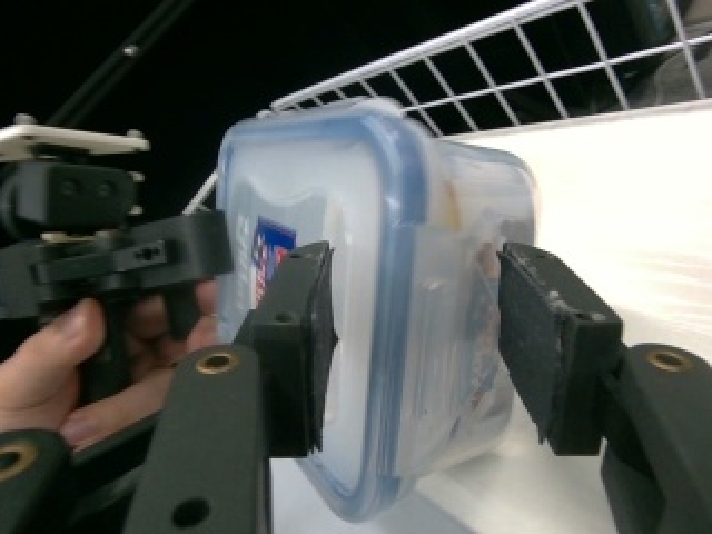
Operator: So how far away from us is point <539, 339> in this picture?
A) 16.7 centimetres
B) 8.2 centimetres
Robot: B
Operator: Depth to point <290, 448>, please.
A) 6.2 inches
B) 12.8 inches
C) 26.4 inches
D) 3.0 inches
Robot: D
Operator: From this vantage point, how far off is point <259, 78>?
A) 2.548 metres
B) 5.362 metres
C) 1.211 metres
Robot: C
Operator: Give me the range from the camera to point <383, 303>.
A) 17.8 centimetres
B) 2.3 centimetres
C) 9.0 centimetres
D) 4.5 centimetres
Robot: C
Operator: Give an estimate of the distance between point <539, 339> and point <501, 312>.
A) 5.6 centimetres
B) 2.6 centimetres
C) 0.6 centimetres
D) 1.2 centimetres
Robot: B
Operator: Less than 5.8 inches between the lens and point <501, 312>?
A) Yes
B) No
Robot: A
